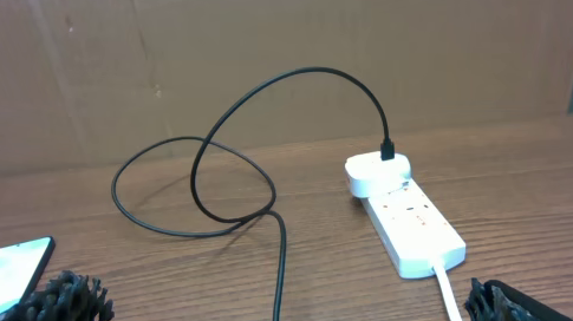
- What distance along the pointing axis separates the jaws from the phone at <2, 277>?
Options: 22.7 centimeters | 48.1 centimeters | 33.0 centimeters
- 22.7 centimeters
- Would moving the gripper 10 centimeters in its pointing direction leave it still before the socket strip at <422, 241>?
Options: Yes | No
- Yes
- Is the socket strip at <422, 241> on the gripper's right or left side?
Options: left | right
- right
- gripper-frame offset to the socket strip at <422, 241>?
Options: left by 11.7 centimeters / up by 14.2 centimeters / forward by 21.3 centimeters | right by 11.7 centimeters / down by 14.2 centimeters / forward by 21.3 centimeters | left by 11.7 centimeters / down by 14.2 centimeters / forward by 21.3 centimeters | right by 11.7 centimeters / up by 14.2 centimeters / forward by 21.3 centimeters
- right by 11.7 centimeters / down by 14.2 centimeters / forward by 21.3 centimeters
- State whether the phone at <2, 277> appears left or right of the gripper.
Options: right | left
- left
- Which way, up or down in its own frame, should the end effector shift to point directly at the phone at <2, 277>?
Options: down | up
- down
